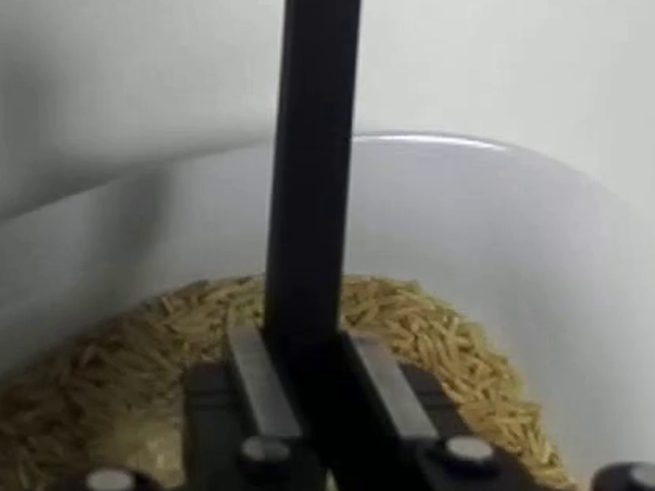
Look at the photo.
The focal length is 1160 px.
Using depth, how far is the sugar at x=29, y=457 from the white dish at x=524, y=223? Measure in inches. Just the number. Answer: 4.7
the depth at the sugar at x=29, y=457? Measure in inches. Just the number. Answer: 9.7
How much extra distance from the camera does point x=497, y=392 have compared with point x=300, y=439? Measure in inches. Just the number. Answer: 5.1
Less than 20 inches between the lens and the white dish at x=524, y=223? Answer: yep
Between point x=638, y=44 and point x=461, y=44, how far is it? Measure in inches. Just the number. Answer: 1.6
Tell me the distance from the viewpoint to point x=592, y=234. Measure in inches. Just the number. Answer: 10.5
